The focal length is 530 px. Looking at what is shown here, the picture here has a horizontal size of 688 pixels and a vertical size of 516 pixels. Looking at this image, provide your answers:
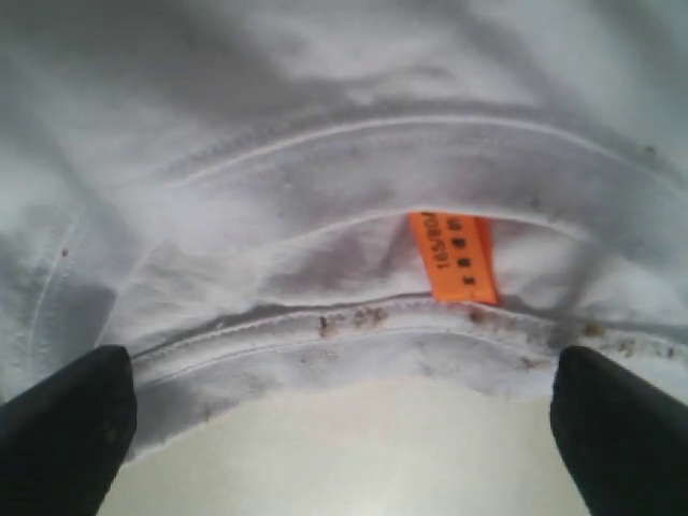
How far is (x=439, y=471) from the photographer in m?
0.164

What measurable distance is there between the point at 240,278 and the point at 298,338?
0.023 meters

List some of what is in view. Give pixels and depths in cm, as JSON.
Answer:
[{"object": "orange neck tag", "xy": [454, 257], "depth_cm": 11.9}]

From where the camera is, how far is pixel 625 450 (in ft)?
0.308

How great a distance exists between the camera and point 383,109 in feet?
0.347

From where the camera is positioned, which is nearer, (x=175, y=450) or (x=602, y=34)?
(x=602, y=34)

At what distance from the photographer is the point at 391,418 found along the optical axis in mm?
155

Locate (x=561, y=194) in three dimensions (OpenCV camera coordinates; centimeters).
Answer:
(4.6, -0.9, 11.3)

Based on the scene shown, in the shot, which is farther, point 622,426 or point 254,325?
point 254,325

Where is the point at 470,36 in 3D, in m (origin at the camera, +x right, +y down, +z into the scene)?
(0.024, -0.037, 0.098)

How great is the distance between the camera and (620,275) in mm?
123

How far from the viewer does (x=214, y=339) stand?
0.457 ft

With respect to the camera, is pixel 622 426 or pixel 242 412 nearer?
pixel 622 426

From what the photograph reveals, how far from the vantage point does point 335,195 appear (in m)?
0.113

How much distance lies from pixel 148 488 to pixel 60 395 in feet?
0.322

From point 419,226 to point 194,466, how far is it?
11.0 centimetres

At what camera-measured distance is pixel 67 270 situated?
5.08 inches
